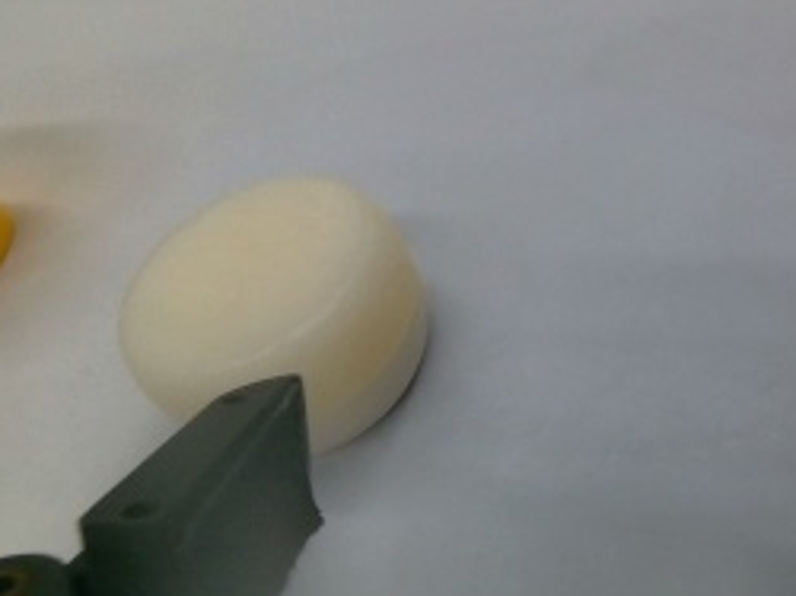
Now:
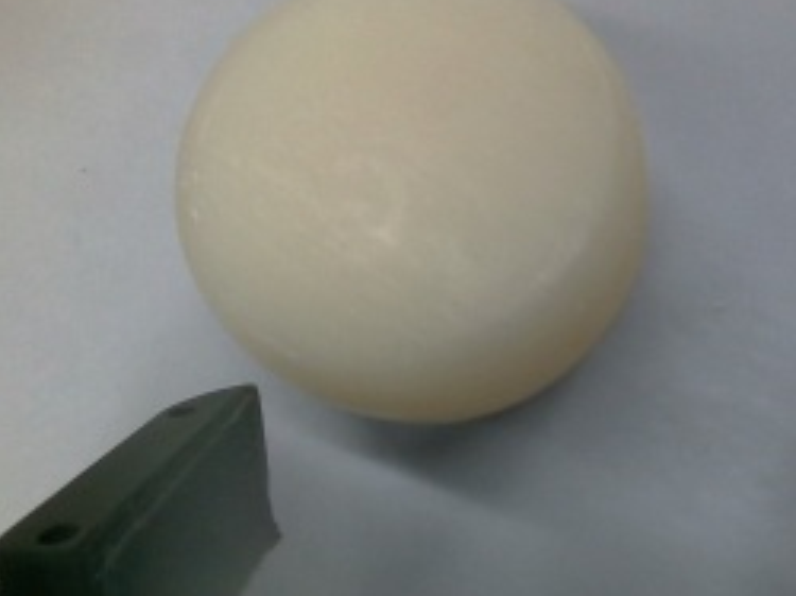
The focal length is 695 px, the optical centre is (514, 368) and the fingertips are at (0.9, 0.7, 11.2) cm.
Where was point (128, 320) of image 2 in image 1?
[97, 458]
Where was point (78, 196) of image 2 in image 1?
[75, 386]
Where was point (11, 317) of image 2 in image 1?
[15, 473]
